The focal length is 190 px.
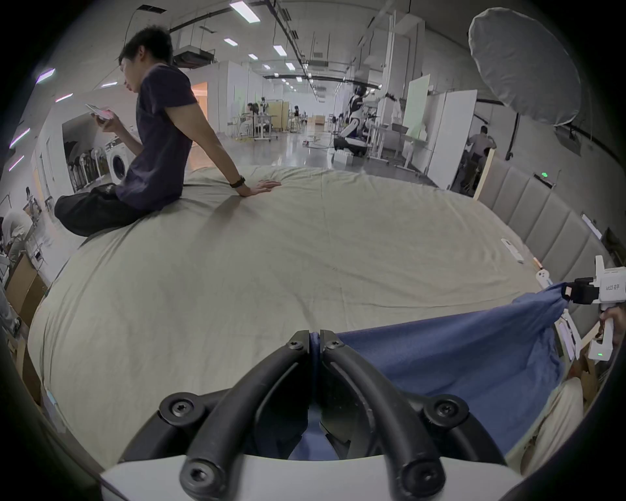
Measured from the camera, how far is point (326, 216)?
0.499 metres

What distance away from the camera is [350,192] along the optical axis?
652mm

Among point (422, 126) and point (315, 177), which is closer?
point (315, 177)

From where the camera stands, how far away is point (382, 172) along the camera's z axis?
2.851 metres

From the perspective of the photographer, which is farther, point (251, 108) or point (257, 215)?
point (251, 108)

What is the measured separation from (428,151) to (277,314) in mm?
4011

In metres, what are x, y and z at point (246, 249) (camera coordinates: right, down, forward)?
(-0.139, -0.005, 0.371)

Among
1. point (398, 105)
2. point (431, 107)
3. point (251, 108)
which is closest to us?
point (431, 107)

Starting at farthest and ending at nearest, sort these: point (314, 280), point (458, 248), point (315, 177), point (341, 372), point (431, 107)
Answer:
1. point (431, 107)
2. point (315, 177)
3. point (458, 248)
4. point (314, 280)
5. point (341, 372)

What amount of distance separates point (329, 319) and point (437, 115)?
4068 mm

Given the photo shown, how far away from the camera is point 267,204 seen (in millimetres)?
531

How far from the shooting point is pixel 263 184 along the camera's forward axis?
2.127 feet

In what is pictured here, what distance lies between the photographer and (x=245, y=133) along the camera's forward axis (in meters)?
5.047

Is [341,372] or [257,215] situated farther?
[257,215]

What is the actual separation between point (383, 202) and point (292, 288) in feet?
1.607

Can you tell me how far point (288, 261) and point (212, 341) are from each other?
0.199m

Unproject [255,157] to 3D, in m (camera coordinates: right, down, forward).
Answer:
(-1.085, -1.784, 3.119)

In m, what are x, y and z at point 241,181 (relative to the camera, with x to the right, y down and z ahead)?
(-0.248, -0.240, 0.579)

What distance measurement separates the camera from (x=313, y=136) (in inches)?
202.88

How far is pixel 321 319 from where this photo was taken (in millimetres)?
266

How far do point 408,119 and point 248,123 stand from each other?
4.774 meters

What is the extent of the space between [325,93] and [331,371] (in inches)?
299.72

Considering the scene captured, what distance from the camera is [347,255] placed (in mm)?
384
